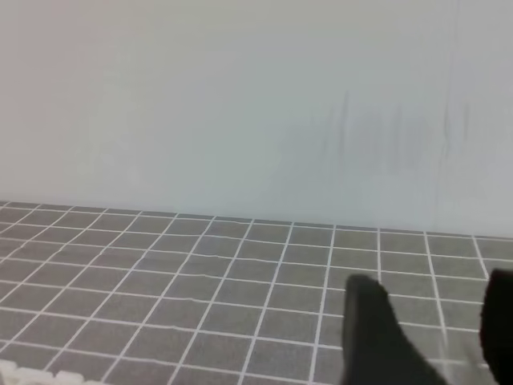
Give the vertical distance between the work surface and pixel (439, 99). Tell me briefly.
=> Relative to the work surface, the height of pixel (439, 99) is 5.9 in.
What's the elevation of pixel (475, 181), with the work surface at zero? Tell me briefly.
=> Relative to the work surface, the height of pixel (475, 181) is 2.5 in.
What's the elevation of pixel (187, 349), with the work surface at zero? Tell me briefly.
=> Pixel (187, 349) is 0.0 in above the work surface.
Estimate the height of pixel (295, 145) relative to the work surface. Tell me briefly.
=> Relative to the work surface, the height of pixel (295, 145) is 3.8 in.
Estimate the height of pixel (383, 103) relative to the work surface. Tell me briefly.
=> Measured up from the work surface, pixel (383, 103) is at 5.7 in.
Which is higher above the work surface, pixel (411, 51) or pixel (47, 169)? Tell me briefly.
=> Of pixel (411, 51) and pixel (47, 169), pixel (411, 51) is higher.
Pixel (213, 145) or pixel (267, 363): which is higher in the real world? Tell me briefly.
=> The one that's higher is pixel (213, 145).
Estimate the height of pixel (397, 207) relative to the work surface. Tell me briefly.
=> Pixel (397, 207) is 1.1 in above the work surface.
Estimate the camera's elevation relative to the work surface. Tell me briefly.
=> The lens's height over the work surface is 10.0 in.
